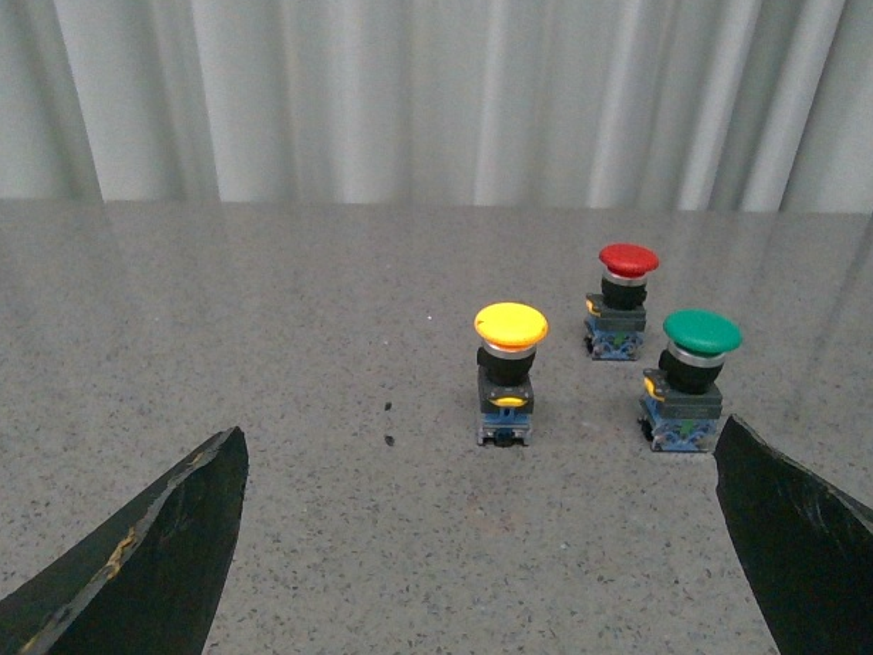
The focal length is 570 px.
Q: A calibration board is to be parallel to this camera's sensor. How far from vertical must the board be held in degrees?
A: 30
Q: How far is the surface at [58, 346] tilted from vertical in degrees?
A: 90
